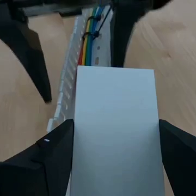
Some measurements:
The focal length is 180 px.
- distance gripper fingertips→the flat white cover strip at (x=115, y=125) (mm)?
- About 6 millimeters.
